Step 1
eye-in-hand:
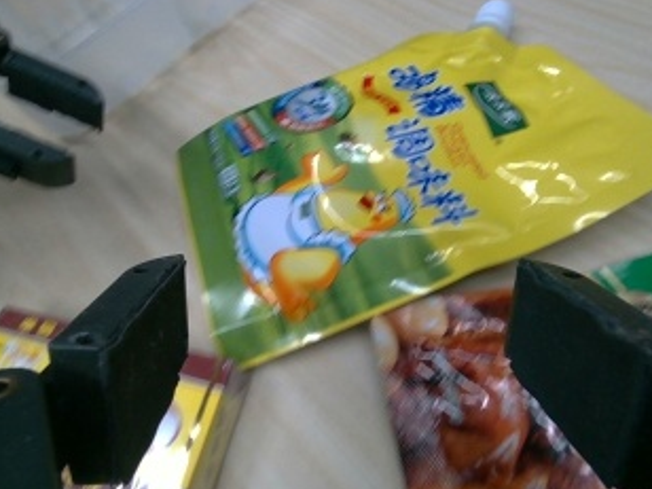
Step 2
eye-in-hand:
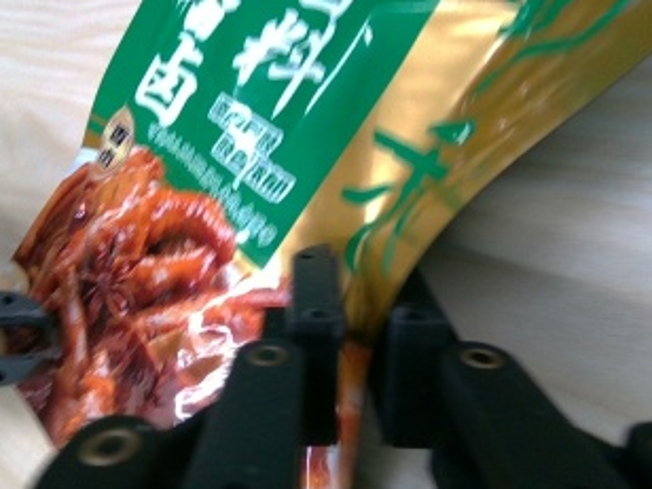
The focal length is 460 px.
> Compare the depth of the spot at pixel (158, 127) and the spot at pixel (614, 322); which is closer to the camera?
the spot at pixel (614, 322)
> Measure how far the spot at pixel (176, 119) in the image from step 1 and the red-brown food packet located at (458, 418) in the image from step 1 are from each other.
about 9.1 inches
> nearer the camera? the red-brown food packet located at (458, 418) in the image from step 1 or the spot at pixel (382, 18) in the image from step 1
the red-brown food packet located at (458, 418) in the image from step 1
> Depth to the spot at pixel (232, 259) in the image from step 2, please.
about 3.9 inches
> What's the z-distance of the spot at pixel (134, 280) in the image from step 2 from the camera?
about 4.5 inches
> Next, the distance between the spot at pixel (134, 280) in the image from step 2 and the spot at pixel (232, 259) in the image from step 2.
about 1.3 inches
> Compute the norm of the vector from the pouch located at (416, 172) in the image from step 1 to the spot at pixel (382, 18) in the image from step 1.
about 5.5 inches
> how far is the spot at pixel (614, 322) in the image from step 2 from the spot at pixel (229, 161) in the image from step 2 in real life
about 3.4 inches
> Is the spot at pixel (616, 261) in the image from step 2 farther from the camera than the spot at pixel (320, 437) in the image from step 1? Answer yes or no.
no
